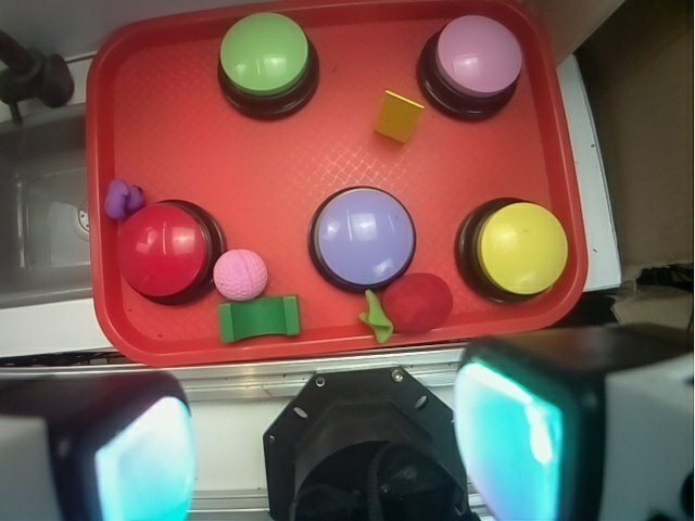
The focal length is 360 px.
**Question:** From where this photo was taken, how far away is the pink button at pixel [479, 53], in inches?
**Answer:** 10.7 in

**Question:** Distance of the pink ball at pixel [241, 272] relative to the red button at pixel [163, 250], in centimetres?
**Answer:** 5.9 cm

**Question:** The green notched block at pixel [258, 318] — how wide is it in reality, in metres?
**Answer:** 0.029 m

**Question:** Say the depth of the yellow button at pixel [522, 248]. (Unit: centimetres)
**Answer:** 25.9 cm

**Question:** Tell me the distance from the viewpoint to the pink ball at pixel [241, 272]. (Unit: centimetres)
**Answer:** 26.1 cm

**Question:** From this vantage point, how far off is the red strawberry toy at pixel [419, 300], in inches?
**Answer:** 10.1 in

